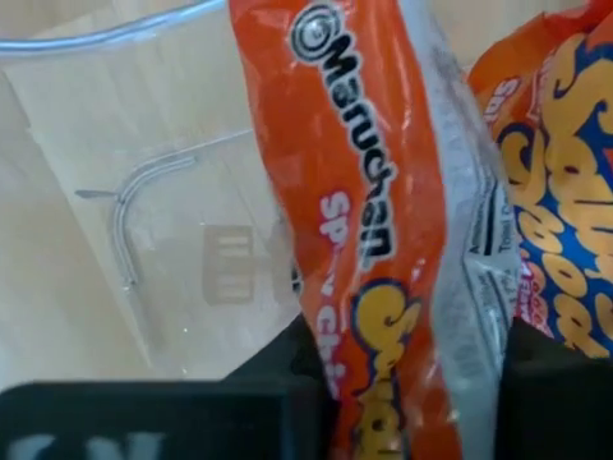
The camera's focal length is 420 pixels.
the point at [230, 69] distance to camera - 162 mm.
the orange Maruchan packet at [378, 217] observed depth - 59 mm.
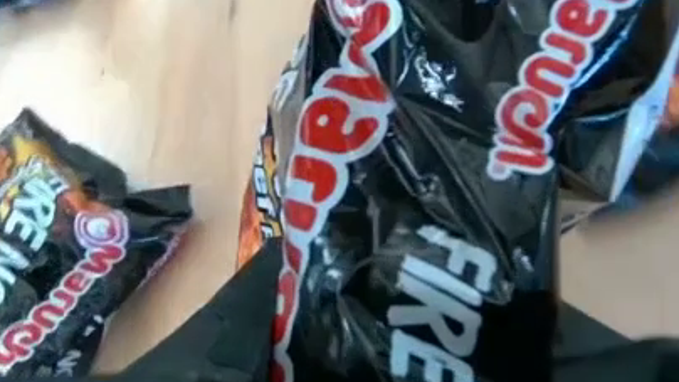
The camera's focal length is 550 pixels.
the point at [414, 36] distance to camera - 75 mm.
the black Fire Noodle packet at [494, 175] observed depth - 71 mm.
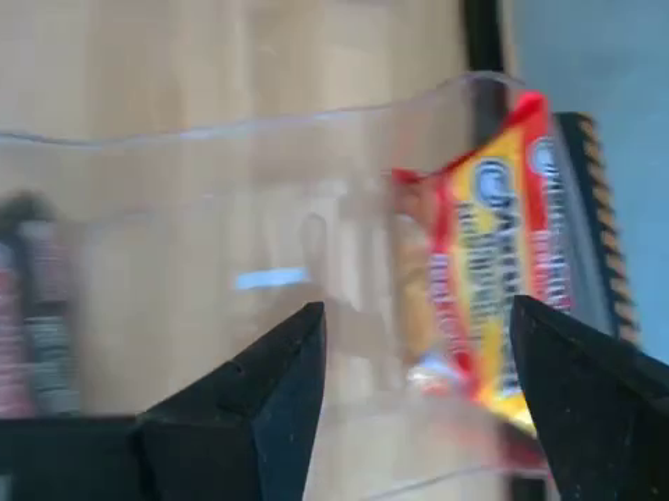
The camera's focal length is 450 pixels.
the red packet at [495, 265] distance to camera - 184 mm.
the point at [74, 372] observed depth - 249 mm.
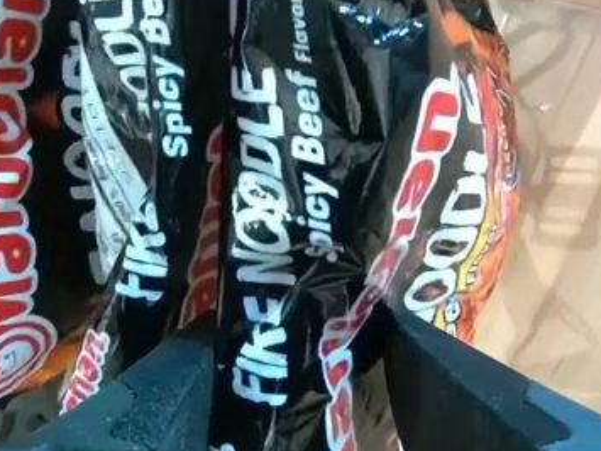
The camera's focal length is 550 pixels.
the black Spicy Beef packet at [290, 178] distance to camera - 80 mm.
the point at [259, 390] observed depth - 84 mm.
